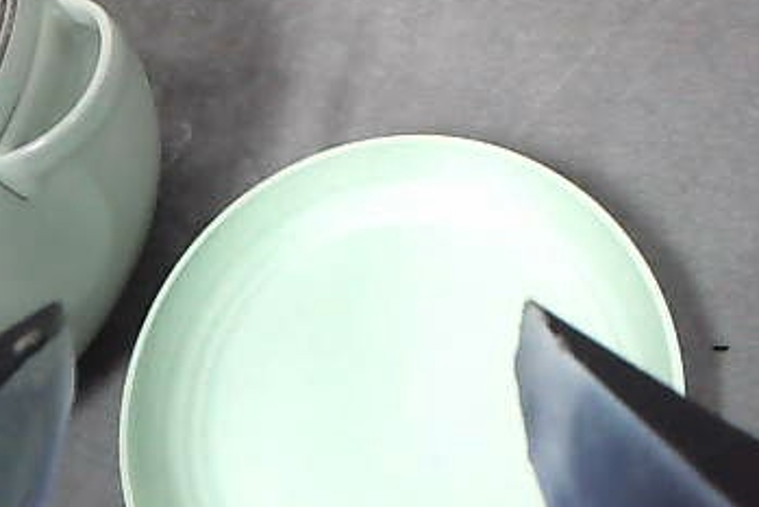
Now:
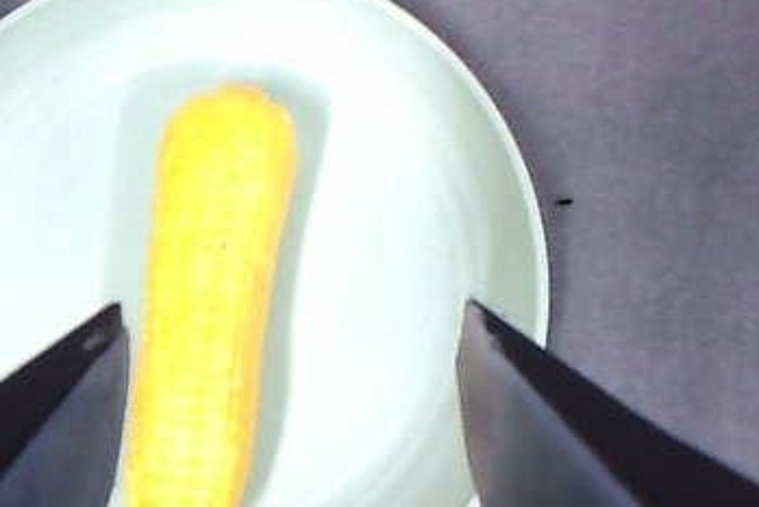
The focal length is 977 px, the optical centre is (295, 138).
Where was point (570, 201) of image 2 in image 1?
[726, 347]
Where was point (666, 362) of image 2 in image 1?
out of view
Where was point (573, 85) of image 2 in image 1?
[727, 247]
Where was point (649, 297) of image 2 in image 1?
out of view
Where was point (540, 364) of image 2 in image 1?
on the gripper
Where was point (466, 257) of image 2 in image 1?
hidden
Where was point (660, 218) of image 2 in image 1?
out of view
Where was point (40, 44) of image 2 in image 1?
[280, 207]
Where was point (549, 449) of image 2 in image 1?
on the gripper
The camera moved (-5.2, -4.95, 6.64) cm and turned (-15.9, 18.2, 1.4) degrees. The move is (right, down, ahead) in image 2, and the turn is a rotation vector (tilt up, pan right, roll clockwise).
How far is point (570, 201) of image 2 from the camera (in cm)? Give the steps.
In image 1: (726, 347)
Lens distortion: small
Corrected for the turn = (726, 347) rotated by (15.9, -18.2, -1.4) degrees = (386, 59)
Disparity in x = 386 - 570 = -184 px
Pixels from centre = 386 - 295 = 91 px
Depth = (focal length · move right - pixels from centre · move ahead) / disparity = (977 · (-5.2) - 91 · 6.64) / (-184) = (-5080.4 - 604.24) / (-184) = -5684.64 / (-184) = 30.9 cm
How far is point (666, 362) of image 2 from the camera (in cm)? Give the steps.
In image 1: out of view, so can't triangulate
Depth ≈ 28.8 cm
